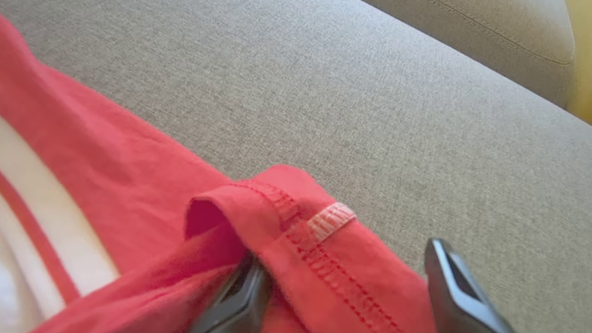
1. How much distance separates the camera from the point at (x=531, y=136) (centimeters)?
About 21.4 cm.
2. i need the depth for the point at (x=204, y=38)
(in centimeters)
The depth is 19.8 cm.
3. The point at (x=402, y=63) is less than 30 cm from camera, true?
Yep.
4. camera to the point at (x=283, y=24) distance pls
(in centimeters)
Approximately 22.8 cm.
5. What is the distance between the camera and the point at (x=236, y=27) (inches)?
8.3 in, roughly.
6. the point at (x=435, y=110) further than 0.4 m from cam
Nope.
